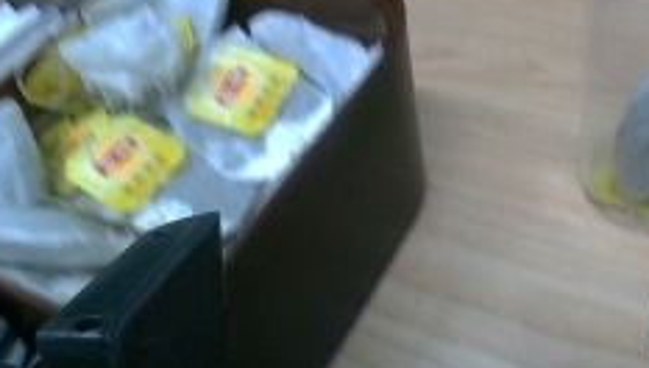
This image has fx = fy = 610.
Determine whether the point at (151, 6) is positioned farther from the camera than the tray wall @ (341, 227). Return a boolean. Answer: True
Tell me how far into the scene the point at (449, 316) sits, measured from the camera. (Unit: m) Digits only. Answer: 0.16
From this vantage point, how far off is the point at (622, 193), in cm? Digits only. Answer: 17
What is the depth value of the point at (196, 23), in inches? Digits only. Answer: 8
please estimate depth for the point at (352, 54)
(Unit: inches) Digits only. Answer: 7
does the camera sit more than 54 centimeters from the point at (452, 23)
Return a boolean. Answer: False
